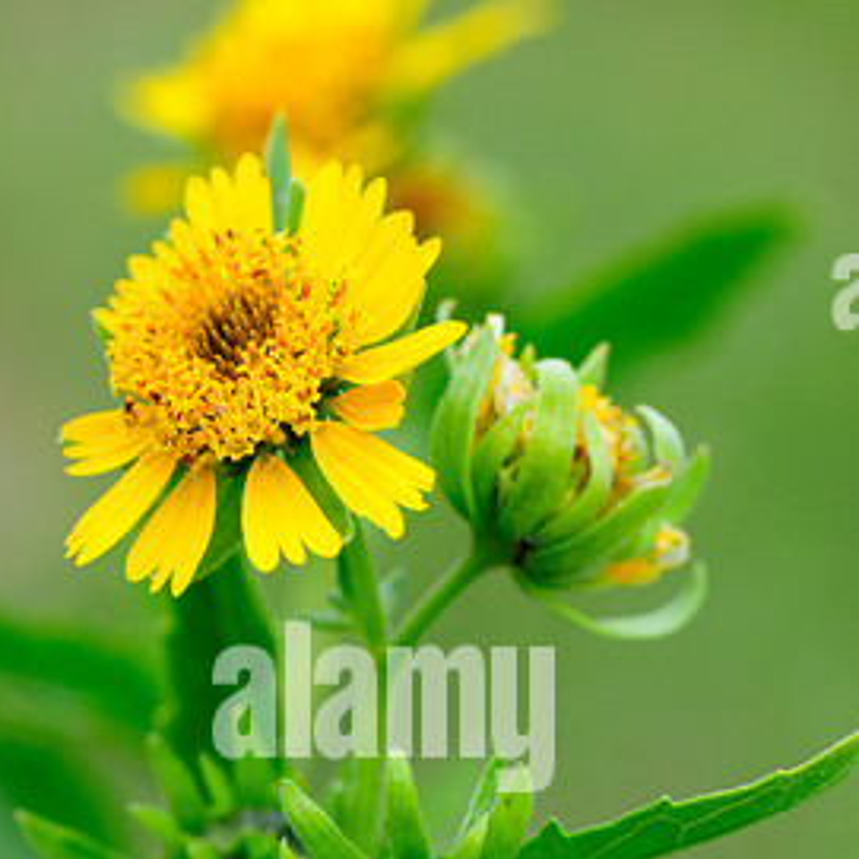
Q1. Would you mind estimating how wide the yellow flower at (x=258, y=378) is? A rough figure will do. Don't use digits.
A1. four centimetres

